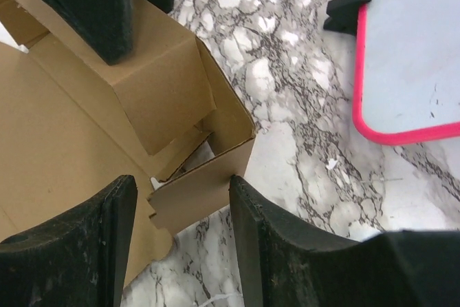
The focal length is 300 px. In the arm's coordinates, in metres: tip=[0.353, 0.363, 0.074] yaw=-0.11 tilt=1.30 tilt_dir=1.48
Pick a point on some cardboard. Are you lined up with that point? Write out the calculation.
Cardboard: pixel (58, 121)
Where the gripper would land if it went straight down: (190, 206)
Gap right in the picture ≈ -0.103 m
Gap up in the picture ≈ 0.068 m
Picture right, in the arm's axes = (cos(yaw), sin(yaw)) = (cos(-0.11), sin(-0.11)) = (0.994, -0.110)
Picture up, in the arm's axes = (-sin(yaw), cos(yaw)) = (0.110, 0.994)
Move = gap right * picture right + gap up * picture up = -0.103 * (0.994, -0.110) + 0.068 * (0.110, 0.994) = (-0.095, 0.079) m
New position = tip + move = (0.353, 0.363) + (-0.095, 0.079) = (0.258, 0.442) m
Distance to move = sqrt((-0.095)^2 + 0.079^2) = 0.124 m
Lined up (within 0.02 m)? 0.124 >= 0.02, so no
